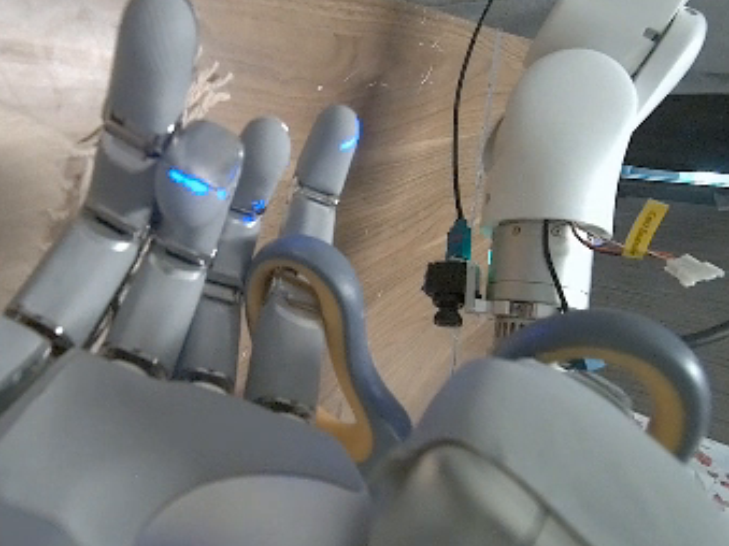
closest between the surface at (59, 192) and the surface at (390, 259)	the surface at (59, 192)
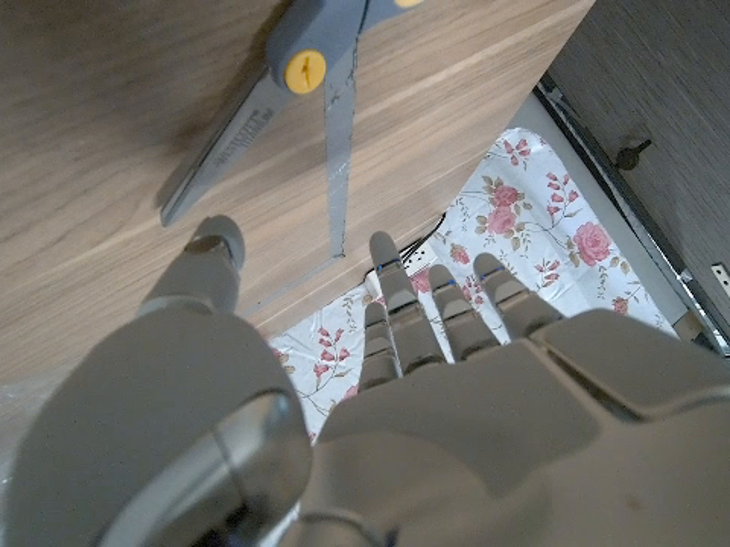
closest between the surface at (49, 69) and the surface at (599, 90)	the surface at (49, 69)
